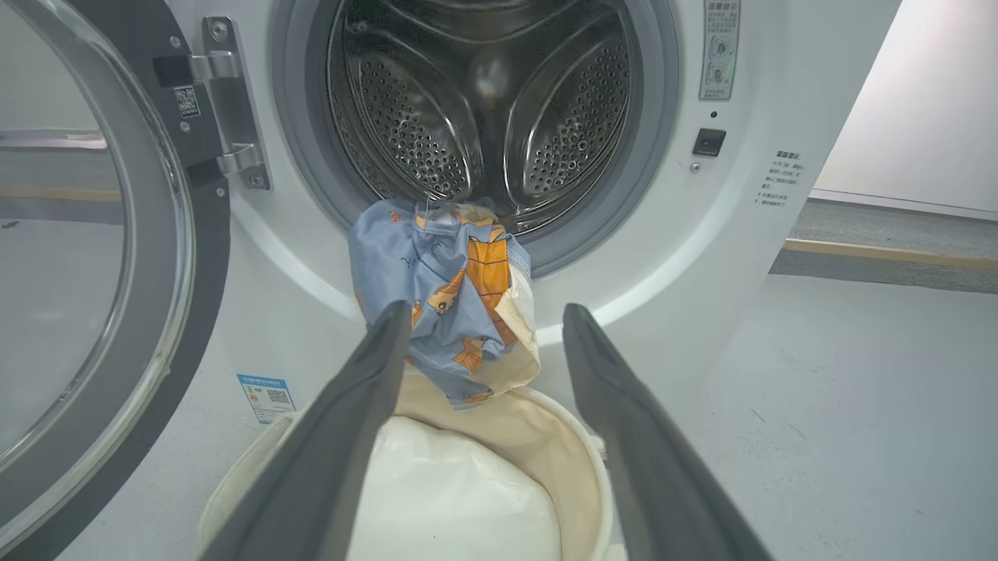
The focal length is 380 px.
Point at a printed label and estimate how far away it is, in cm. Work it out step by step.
Pixel: (774, 192)
Opposite edges: (769, 207), (794, 153)
Span in the image = √((794 − 769)² + (207 − 153)²) = 60 px
True span ≈ 4.6 cm
Depth = focal length × true span ÷ span in the image = 380 × 4.6 ÷ 60 = 29.1 cm
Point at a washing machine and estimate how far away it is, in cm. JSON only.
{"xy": [635, 118], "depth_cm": 31.4}
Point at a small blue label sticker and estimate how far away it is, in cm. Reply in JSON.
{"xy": [265, 390], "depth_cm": 50.4}
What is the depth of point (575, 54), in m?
0.580
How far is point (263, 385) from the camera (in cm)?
49.8
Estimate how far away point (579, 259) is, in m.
0.385
